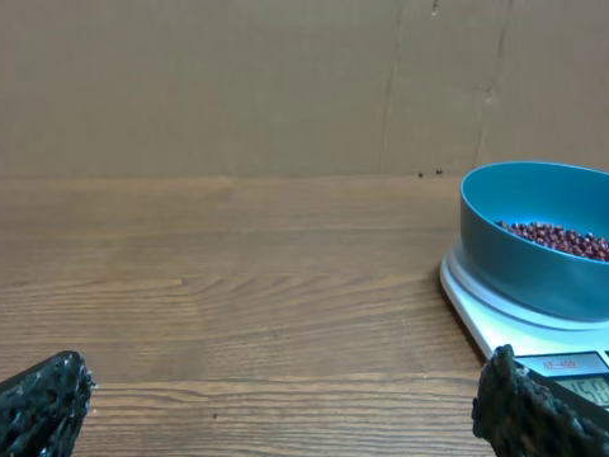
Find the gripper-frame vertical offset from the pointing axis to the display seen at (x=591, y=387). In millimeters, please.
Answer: down by 138
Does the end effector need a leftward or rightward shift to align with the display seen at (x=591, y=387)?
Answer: right
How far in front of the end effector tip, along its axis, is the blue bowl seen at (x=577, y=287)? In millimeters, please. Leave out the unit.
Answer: 157
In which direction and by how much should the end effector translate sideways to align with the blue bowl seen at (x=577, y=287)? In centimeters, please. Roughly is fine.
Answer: right by 19
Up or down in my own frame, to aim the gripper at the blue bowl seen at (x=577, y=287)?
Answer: down
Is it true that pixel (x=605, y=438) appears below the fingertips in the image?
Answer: yes
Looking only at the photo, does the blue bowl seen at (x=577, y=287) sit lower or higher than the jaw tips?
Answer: higher
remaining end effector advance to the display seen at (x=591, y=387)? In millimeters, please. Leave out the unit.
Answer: 124
